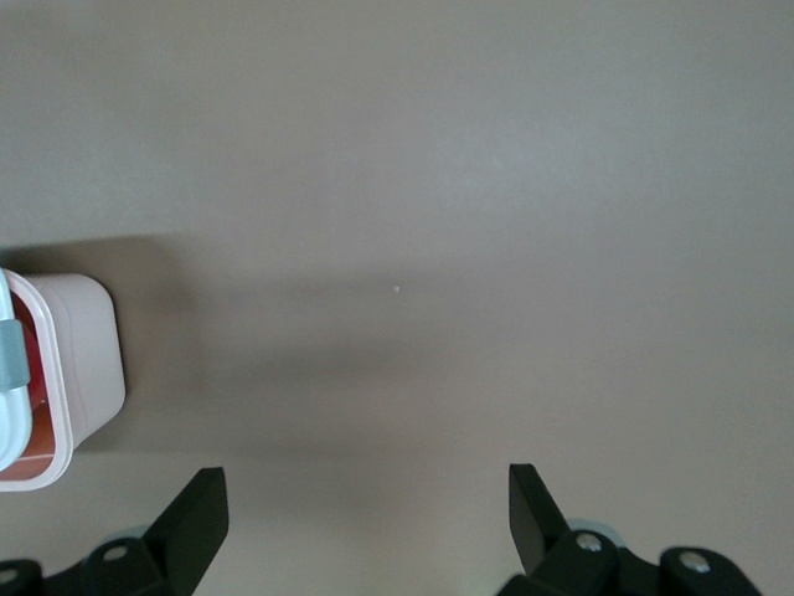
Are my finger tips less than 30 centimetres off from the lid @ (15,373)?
No.
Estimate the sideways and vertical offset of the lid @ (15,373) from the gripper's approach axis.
Left: 34.5 centimetres, down: 4.1 centimetres.
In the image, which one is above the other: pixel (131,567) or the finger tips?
The finger tips.
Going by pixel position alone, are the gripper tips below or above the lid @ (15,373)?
Below.
